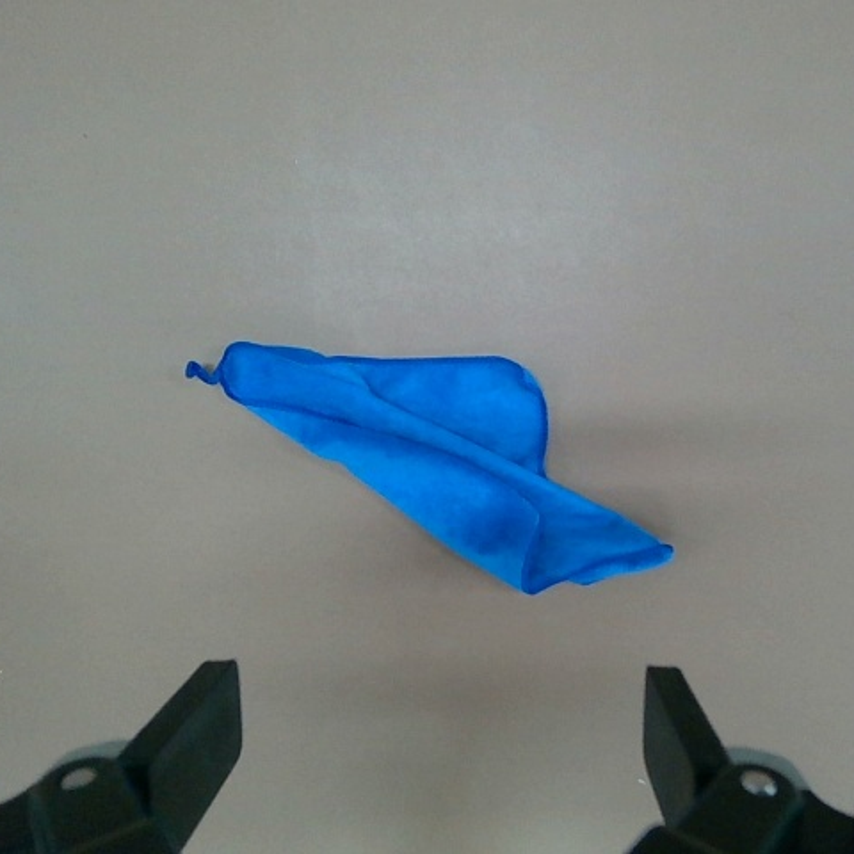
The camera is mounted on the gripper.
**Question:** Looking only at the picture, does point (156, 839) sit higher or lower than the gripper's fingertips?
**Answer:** lower

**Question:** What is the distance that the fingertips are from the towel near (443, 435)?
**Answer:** 14.8 in

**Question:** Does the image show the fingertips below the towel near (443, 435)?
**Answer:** yes

